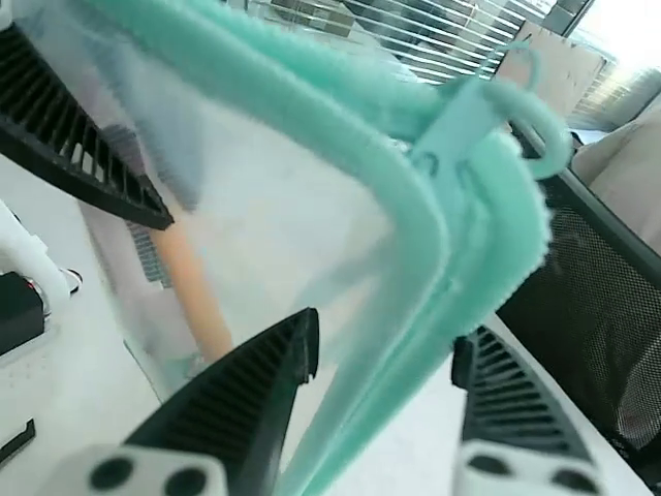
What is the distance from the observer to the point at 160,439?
3.13 inches

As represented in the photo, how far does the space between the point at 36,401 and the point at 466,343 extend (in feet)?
0.982

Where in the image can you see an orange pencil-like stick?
(195, 300)

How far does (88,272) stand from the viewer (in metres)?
0.376

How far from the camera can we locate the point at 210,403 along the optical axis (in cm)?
9.1

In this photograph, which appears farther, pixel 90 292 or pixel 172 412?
pixel 90 292

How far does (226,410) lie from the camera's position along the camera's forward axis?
0.297ft

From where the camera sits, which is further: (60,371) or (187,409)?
(60,371)

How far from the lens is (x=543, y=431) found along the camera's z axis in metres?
0.087

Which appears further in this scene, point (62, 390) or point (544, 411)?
point (62, 390)

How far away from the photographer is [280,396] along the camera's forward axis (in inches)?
3.95

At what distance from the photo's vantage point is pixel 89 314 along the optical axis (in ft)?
1.163

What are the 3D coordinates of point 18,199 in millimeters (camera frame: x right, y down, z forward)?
(-269, -40, 390)

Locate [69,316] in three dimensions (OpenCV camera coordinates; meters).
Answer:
(-0.201, 0.051, 0.347)

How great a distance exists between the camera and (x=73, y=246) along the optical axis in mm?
386

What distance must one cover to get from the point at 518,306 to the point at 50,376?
60.3 centimetres

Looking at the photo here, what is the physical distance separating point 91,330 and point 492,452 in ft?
1.120

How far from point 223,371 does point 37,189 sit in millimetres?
397
